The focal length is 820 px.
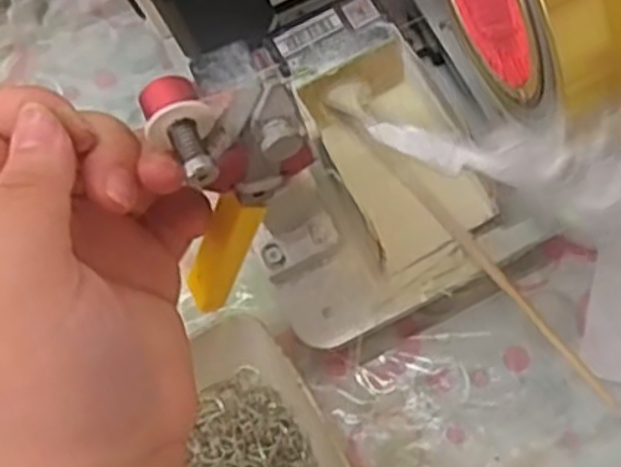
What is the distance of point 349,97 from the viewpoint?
0.344m

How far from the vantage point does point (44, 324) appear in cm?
21.6

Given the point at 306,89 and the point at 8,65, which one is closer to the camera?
the point at 306,89

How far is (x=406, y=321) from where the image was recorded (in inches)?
13.83

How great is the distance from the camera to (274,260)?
13.43 inches

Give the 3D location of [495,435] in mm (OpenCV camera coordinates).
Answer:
(74, 80, 326)

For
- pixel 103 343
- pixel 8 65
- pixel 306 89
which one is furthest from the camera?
pixel 8 65

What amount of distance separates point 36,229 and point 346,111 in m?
0.156

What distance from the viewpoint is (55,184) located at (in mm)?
225

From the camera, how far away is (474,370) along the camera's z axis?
0.337 meters

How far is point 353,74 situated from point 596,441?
0.592 ft

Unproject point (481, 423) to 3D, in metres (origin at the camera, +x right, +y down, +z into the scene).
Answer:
(0.070, 0.076, 0.329)

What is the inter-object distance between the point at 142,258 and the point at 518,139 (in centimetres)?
12.6

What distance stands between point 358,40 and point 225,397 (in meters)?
0.156

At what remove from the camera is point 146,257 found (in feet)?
0.909

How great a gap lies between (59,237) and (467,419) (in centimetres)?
18.2

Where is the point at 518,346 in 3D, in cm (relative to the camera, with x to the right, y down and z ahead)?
(8.7, 4.7, 33.7)

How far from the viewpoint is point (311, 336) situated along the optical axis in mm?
337

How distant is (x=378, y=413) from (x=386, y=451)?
15 millimetres

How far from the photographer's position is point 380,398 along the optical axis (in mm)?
342

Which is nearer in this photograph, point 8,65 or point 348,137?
point 348,137

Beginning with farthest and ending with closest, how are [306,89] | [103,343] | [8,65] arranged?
[8,65]
[306,89]
[103,343]
